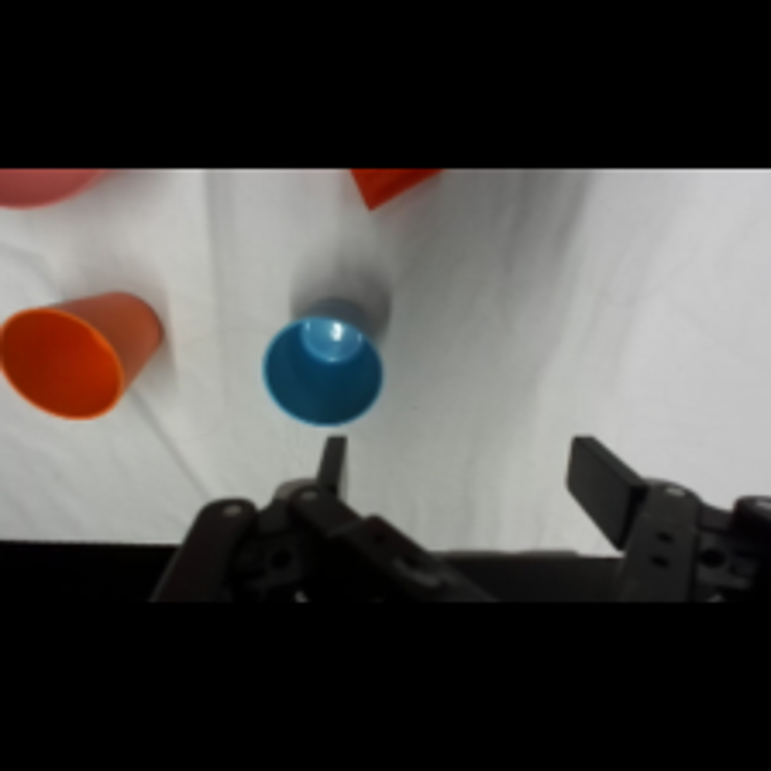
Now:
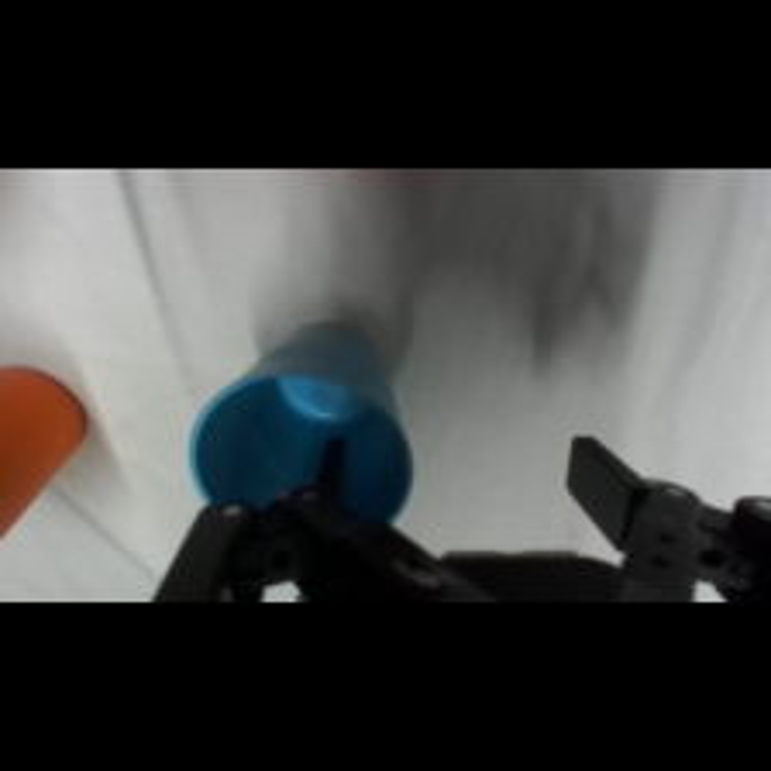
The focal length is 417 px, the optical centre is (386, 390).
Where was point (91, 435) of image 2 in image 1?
[163, 346]
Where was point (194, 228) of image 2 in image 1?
[265, 227]
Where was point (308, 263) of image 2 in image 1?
[331, 258]
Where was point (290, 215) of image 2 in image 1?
[326, 228]
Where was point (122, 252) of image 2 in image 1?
[215, 234]
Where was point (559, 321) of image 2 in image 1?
[475, 316]
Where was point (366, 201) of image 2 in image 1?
[372, 228]
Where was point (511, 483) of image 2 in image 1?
[437, 416]
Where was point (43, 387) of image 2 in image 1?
[143, 311]
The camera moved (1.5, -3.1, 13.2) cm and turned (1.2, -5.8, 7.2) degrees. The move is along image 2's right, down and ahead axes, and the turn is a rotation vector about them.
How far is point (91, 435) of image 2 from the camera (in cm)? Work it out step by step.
Match in image 1: (163, 346)
Lens distortion: small
With the camera's turn undone = (163, 346) rotated by (-1.2, 5.8, -7.2) degrees = (212, 381)
Disparity in x = 212 − 91 = 121 px
Pixels from centre = 212 − 386 = -174 px
Depth = (focal length × move right − pixels from centre × move ahead) / disparity = (417 × 1.5 − (-174) × 13.2) / 121 = (625.5 − (-2296.8)) / 121 = 2922.3 / 121 = 24.2 cm
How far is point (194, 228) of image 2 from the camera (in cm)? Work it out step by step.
Match in image 1: (265, 227)
Lens distortion: small
With the camera's turn undone = (265, 227) rotated by (-1.2, 5.8, -7.2) degrees = (292, 254)
Disparity in x = 292 − 194 = 98 px
Pixels from centre = 292 − 386 = -94 px
Depth = (focal length × move right − pixels from centre × move ahead) / disparity = (417 × 1.5 − (-94) × 13.2) / 98 = (625.5 − (-1240.8)) / 98 = 1866.3 / 98 = 19.0 cm
